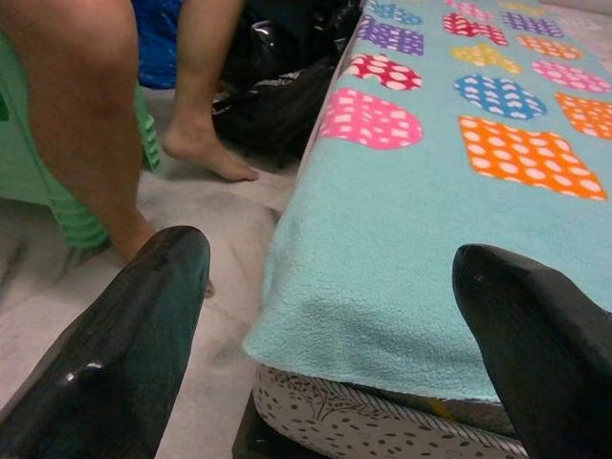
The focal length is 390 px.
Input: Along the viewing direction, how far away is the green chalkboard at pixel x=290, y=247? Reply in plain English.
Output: I don't see the green chalkboard anywhere in the frame.
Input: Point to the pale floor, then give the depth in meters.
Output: x=237, y=239, 0.842 m
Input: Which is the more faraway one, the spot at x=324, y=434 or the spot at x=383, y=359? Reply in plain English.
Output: The spot at x=324, y=434 sits farther back.
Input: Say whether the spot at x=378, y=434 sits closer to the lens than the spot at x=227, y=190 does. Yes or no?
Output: yes
